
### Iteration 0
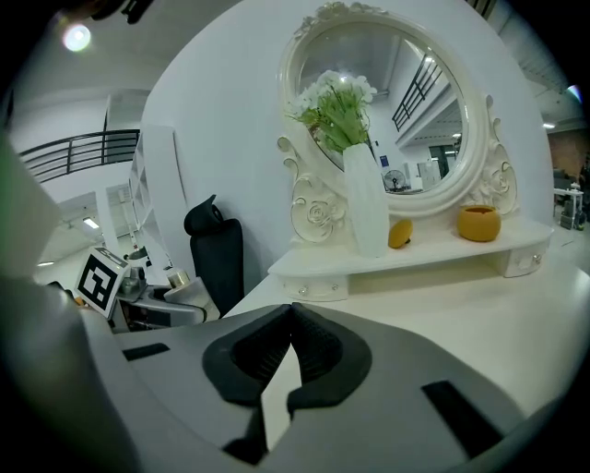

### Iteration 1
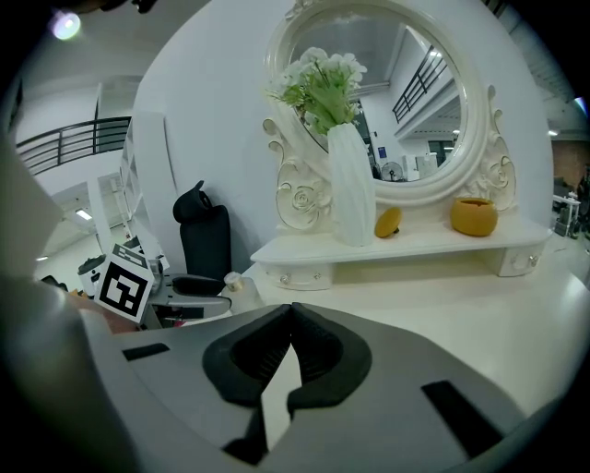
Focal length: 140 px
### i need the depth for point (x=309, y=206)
33.1 centimetres.

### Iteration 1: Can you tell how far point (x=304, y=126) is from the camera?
27.2 centimetres.

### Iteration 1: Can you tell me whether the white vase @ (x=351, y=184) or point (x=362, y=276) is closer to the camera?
The white vase @ (x=351, y=184).

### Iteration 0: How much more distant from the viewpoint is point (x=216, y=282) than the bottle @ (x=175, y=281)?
46.5 centimetres.

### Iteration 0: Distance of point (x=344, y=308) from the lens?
26.3 centimetres.

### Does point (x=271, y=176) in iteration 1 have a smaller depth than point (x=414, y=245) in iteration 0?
No.

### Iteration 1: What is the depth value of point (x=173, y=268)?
73.3 centimetres.

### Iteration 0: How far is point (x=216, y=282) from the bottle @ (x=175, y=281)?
54.3 centimetres.

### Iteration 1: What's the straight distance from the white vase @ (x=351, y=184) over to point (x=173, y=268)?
107.6 centimetres.

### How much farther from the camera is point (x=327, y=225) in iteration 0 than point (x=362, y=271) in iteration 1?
5.2 centimetres.

